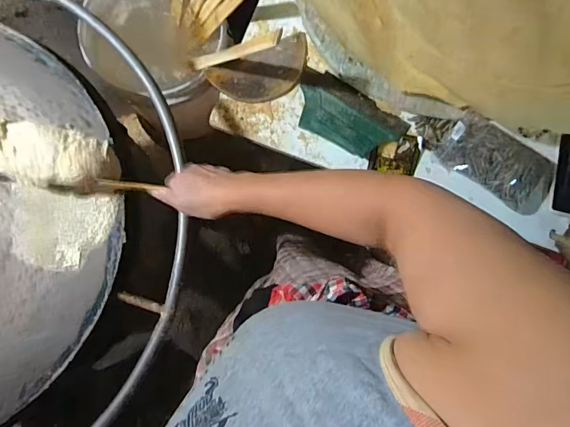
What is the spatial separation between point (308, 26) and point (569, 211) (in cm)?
61.9

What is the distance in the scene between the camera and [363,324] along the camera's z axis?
290 mm

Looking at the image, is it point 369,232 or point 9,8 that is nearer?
point 369,232

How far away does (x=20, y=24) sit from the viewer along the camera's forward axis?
0.992 meters

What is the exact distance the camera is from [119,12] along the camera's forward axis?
2.815 feet

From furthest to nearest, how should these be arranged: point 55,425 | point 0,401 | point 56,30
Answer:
1. point 55,425
2. point 56,30
3. point 0,401

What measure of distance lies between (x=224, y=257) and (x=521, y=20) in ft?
3.364

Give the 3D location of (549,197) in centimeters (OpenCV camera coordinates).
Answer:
(51.3, -3.0, 77.2)

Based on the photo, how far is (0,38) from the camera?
0.616 meters

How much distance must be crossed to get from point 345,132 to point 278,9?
29.8 centimetres

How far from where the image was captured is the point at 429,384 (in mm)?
211

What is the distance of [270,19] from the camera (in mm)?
823

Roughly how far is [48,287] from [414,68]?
2.340ft

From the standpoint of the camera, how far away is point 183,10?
86.0 cm

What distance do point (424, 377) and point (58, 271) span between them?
1.734ft

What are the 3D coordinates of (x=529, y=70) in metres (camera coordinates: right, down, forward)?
(0.457, -0.267, 0.749)

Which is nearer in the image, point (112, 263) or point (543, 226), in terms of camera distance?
point (112, 263)

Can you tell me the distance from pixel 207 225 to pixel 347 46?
742 millimetres

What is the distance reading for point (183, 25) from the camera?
0.875 m

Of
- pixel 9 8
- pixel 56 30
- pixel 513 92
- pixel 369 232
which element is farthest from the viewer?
pixel 56 30

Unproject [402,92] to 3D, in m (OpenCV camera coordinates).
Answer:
(0.227, -0.233, 0.775)

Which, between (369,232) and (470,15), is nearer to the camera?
(369,232)

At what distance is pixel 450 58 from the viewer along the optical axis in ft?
2.484
